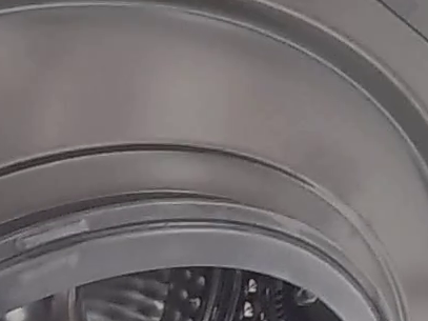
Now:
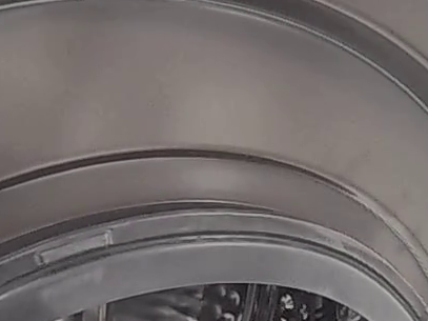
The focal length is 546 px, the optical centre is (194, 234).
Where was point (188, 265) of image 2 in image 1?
[156, 250]
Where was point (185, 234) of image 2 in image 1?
[152, 222]
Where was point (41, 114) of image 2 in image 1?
[21, 112]
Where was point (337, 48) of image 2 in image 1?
[294, 51]
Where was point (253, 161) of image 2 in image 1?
[216, 155]
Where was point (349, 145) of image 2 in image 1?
[305, 140]
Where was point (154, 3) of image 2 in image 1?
[125, 11]
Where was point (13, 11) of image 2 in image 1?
out of view
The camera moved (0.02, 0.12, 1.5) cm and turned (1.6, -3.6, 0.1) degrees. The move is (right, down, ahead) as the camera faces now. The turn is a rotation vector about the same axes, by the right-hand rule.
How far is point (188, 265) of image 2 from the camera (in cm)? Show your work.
Same point in image 1: (156, 250)
Lens distortion: small
Corrected for the turn = (156, 250) rotated by (-1.6, 3.6, -0.1) degrees = (190, 265)
Disparity in x = 190 - 188 = 2 px, too small to triangulate
Depth by eye ≈ 16.7 cm
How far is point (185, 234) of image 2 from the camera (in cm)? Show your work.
Same point in image 1: (152, 222)
Lens distortion: small
Corrected for the turn = (152, 222) rotated by (-1.6, 3.6, -0.1) degrees = (186, 237)
Disparity in y = 237 - 234 = 3 px, too small to triangulate
Depth by eye ≈ 16.7 cm
